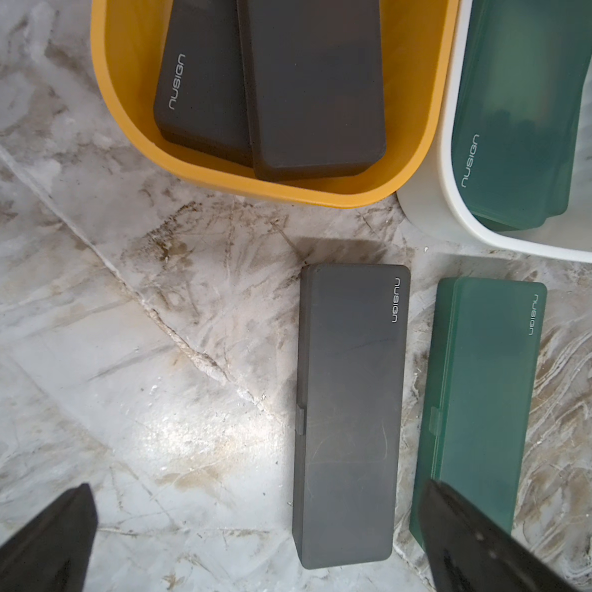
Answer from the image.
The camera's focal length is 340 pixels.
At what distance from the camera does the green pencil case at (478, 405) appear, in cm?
~24 centimetres

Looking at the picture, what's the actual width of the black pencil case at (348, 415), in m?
~0.07 metres

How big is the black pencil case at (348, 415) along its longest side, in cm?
~19 centimetres

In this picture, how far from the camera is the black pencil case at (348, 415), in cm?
~22 centimetres

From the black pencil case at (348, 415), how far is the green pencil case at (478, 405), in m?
~0.10 metres

